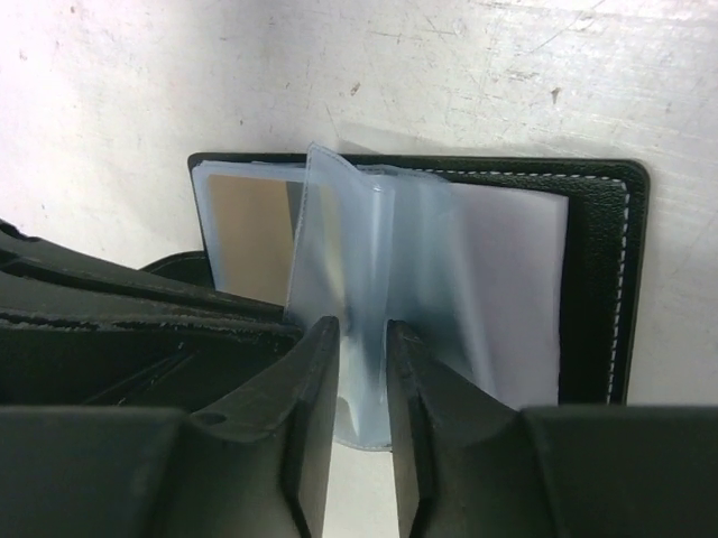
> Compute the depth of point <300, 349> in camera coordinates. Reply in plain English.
It's roughly 0.117 metres from the lens.
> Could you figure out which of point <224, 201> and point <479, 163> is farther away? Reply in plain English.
point <224, 201>
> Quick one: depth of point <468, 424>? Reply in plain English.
It's 0.070 metres away.
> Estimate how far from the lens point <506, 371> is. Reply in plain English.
Maybe 0.130 metres.
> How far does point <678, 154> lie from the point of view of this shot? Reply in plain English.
Estimated at 0.091 metres.
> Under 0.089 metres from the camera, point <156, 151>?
no
